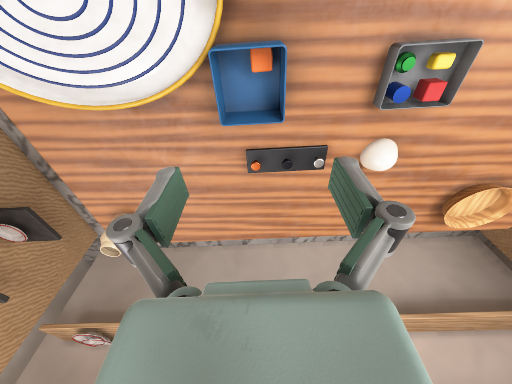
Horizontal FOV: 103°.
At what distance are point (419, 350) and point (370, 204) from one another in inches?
83.86

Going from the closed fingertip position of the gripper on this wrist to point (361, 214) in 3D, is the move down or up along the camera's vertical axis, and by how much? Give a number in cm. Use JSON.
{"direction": "down", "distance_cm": 2.1}

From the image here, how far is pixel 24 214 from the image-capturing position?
1221mm

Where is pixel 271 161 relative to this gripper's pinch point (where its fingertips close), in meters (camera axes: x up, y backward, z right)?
(0.090, -0.537, 0.050)

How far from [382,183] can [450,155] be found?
0.700 feet

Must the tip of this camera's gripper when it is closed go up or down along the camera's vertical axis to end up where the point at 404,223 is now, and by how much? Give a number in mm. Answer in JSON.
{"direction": "down", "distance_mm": 23}

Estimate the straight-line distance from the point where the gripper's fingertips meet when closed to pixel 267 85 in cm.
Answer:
47.4

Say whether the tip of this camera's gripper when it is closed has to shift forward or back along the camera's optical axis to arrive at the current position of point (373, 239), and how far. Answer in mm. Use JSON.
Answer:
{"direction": "back", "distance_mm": 56}

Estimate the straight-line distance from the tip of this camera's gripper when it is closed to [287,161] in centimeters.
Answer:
52.1

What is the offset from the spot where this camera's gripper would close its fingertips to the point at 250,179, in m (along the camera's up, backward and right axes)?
(0.035, -0.600, -0.020)

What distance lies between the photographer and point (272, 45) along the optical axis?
0.41m

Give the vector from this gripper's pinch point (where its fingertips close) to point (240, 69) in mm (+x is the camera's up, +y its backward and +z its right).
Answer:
(292, -368, -39)

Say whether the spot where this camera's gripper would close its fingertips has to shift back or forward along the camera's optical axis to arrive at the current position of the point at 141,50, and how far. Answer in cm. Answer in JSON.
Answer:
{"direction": "forward", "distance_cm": 30.2}

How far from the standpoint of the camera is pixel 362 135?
2.060ft

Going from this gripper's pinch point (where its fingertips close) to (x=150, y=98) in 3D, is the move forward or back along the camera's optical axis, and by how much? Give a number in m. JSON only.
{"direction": "forward", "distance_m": 0.362}

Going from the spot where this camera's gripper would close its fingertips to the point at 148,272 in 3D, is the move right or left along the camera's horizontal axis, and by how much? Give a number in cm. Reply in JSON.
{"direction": "left", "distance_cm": 4.4}

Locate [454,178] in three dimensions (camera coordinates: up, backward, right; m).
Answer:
(0.049, -0.740, 0.718)

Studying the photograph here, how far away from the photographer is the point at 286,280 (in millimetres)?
62

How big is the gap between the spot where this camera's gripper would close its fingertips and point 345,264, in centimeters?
7.9

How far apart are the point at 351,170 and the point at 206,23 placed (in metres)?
0.50
